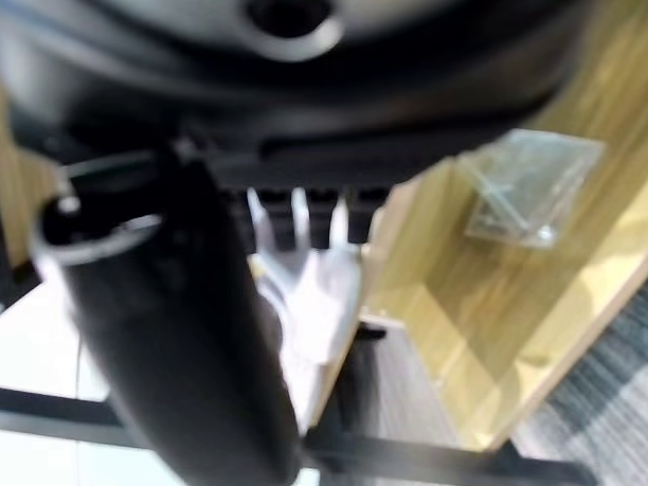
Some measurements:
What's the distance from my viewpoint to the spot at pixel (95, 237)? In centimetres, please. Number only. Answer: 6.1
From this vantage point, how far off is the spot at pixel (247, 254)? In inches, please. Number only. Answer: 3.1
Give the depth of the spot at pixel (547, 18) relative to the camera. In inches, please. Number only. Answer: 1.9
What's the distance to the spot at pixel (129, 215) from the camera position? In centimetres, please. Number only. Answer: 6.3
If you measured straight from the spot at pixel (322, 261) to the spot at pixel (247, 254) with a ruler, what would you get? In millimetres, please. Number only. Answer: 116
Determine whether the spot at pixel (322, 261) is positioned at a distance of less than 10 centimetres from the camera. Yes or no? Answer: No
